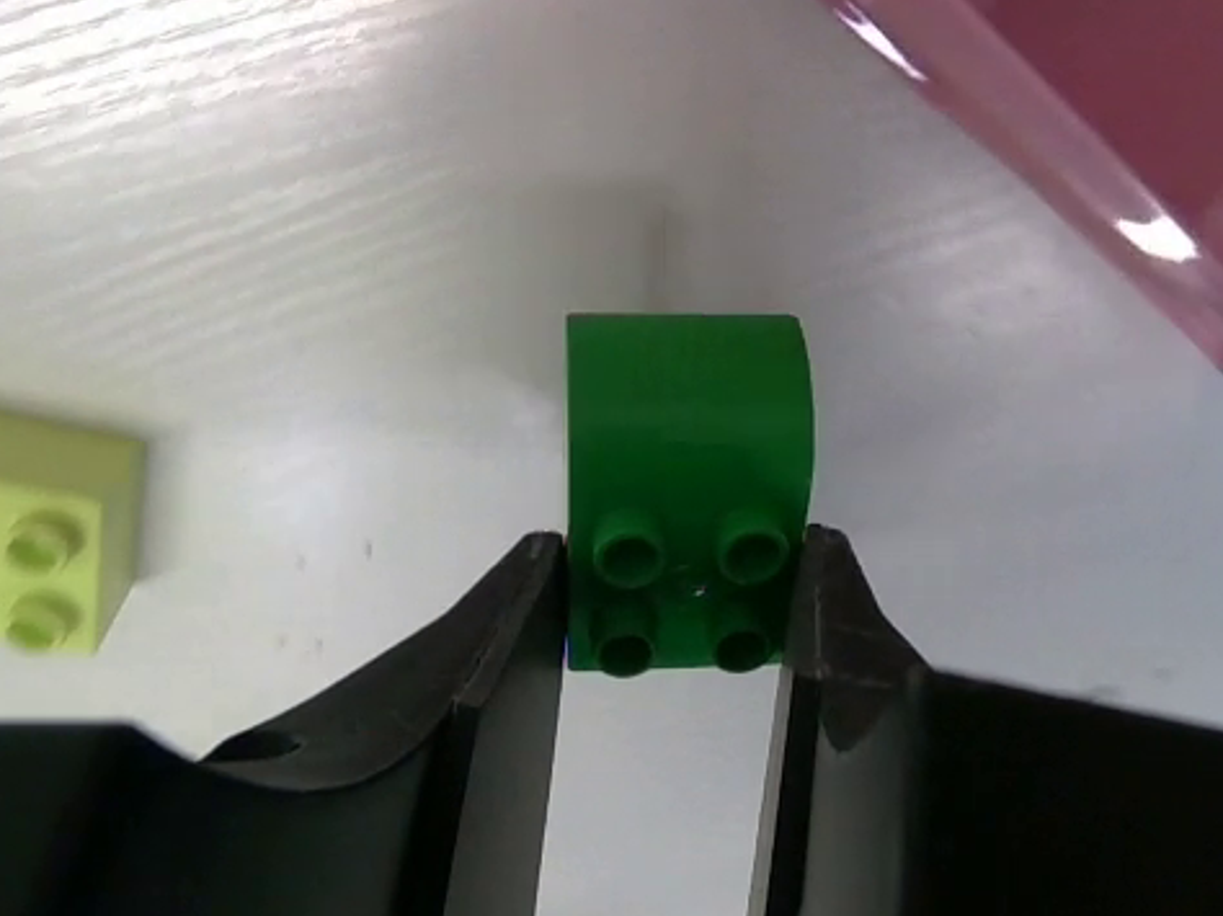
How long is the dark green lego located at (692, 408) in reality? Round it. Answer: 2 inches.
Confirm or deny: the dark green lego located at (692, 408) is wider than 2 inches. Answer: No.
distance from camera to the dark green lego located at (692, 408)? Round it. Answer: 5 inches.
